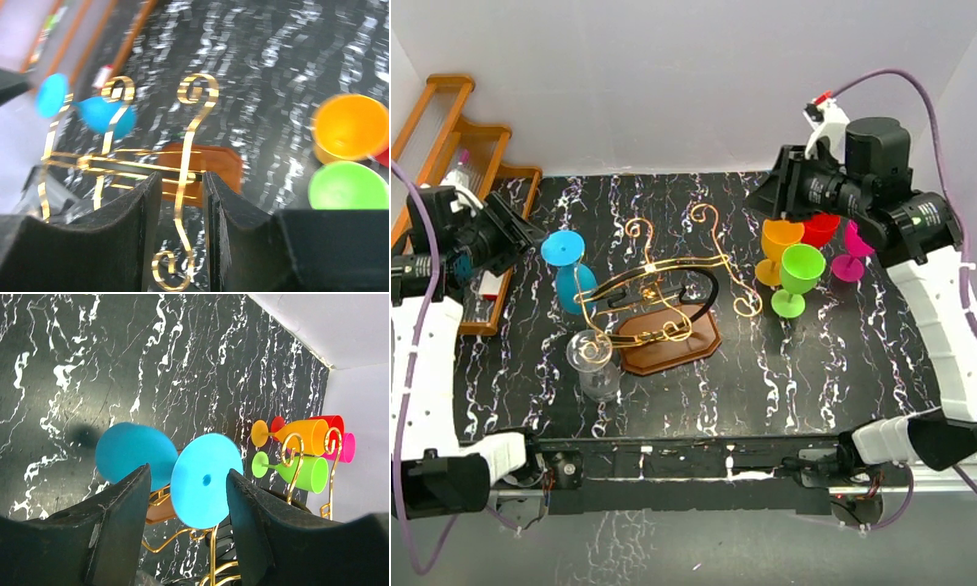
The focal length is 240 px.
Prompt: How much more forward travel do the fingers need to be level with the bowl at x=131, y=453 (mm)?
Response: 64 mm

Prompt: Check whether the bowl at x=131, y=453 lies right of the TCP.
Response: nope

Prompt: I need to line up with the blue foot disc at x=207, y=482. How far sideways (mm)?
Response: right by 15 mm

